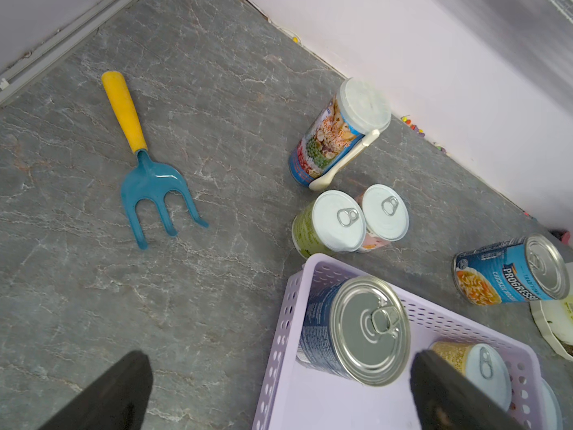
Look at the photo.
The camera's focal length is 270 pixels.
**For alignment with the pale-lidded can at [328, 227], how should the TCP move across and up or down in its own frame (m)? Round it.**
0.06 metres to the right, then 0.08 metres down

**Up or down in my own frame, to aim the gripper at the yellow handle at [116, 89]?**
up

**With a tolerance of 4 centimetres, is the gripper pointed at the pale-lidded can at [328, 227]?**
no

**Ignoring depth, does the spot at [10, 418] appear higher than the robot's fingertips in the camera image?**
no

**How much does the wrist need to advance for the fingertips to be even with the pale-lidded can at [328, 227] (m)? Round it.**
0.22 metres

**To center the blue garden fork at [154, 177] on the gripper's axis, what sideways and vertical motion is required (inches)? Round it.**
6 inches to the left, then 1 inch down

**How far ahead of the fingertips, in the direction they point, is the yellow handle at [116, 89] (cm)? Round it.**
29 centimetres

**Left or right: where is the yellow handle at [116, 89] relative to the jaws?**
left

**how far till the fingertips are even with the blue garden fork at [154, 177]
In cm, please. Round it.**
24 centimetres

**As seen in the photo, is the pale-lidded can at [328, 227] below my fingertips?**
no

